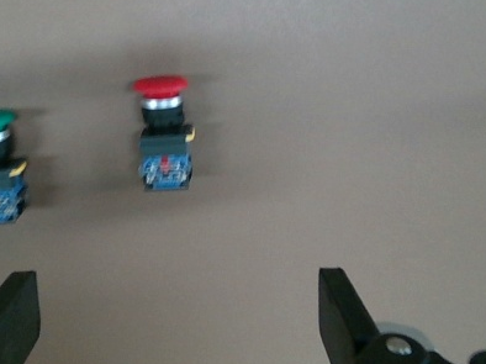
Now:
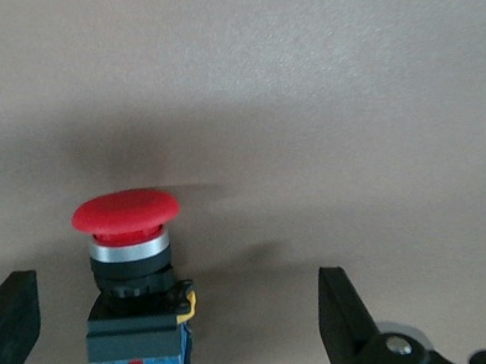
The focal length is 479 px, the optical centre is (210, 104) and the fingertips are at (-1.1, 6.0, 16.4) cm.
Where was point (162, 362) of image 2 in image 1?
[178, 157]
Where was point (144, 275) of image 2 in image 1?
[169, 116]
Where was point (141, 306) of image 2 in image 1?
[167, 130]
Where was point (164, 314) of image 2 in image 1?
[179, 135]
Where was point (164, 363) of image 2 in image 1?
[179, 158]
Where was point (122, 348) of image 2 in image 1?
[158, 149]
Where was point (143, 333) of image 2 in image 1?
[169, 143]
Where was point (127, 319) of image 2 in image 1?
[160, 136]
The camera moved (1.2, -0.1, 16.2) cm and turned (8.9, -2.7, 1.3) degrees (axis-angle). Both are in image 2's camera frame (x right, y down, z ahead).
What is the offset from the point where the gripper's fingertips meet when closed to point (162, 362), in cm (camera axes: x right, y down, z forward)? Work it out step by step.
In image 1: (178, 157)
Lens distortion: small
Without the rotation = (178, 157) rotated by (-8.9, 2.7, -1.3) degrees = (202, 235)
Disparity in y = 235 - 362 = -127 px
Pixels from centre = 235 - 104 = 131 px
Depth = (focal length × move down - pixels from centre × move ahead) / disparity = (479 × (-0.1) - 131 × 16.2) / (-127) = (-47.9 - 2122.2) / (-127) = -2170.1 / (-127) = 17.1 cm
Right of the camera = (x - centre x) × depth / focal length = (162 - 210) × 17.1 / 479 = -1.7 cm
Down from the camera = (y - centre y) × depth / focal length = (362 - 104) × 17.1 / 479 = 9.2 cm
Offset = (right, down, depth) - fingertips = (-1.7, 9.2, 17.1) - (-1.1, 6.0, 16.4) = (-0.6, 3.2, 0.7) cm
Between the fingers? no
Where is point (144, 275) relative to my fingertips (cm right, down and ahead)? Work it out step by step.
In image 1: (169, 116)
Lens distortion: small
Without the rotation = (169, 116) rotated by (-8.9, 2.7, -1.3) degrees = (192, 192)
Disparity in y = 192 - 275 = -83 px
Pixels from centre = 192 - 104 = 88 px
Depth = (focal length × move down - pixels from centre × move ahead) / disparity = (479 × (-0.1) - 88 × 16.2) / (-83) = (-47.9 - 1425.6) / (-83) = -1473.5 / (-83) = 17.8 cm
Right of the camera = (x - centre x) × depth / focal length = (144 - 210) × 17.8 / 479 = -2.5 cm
Down from the camera = (y - centre y) × depth / focal length = (275 - 104) × 17.8 / 479 = 6.4 cm
Offset = (right, down, depth) - fingertips = (-2.5, 6.4, 17.8) - (-1.1, 6.0, 16.4) = (-1.4, 0.4, 1.4) cm
Between the fingers? maybe
